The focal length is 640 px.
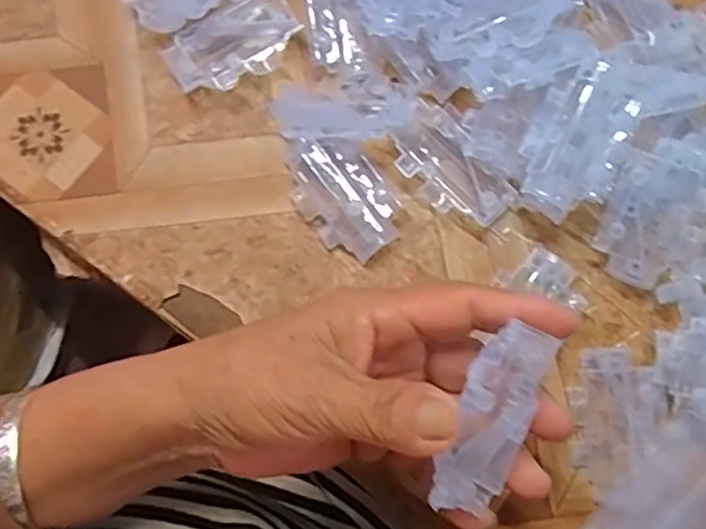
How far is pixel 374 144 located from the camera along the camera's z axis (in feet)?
1.071

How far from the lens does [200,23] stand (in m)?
0.343

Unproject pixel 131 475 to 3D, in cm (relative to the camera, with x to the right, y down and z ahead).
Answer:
(-8.3, 8.0, 26.1)

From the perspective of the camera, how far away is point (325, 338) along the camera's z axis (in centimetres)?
23.0

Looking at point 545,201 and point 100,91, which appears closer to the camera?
point 545,201

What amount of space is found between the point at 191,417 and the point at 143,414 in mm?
19

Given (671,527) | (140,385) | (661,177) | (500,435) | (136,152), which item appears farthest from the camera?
(136,152)

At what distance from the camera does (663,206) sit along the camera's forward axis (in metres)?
0.283

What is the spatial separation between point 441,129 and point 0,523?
248mm

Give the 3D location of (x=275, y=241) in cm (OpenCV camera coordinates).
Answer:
(-3.8, -1.2, 32.8)

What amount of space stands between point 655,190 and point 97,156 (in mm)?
281

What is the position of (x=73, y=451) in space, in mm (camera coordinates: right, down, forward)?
(-100, 68, 252)

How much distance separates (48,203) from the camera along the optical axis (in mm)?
349

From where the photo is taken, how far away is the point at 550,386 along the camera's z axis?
0.296 metres

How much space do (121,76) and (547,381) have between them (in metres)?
0.272

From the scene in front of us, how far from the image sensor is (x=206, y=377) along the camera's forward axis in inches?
9.35

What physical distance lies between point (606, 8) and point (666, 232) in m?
0.124

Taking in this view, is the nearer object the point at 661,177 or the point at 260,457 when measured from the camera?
the point at 260,457

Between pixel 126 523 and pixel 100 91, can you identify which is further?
pixel 100 91

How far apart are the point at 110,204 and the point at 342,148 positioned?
0.122 m

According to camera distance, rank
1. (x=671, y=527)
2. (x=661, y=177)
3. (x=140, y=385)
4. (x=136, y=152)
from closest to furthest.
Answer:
(x=671, y=527) → (x=140, y=385) → (x=661, y=177) → (x=136, y=152)

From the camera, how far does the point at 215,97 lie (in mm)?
347

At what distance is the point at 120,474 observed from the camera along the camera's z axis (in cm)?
26.0
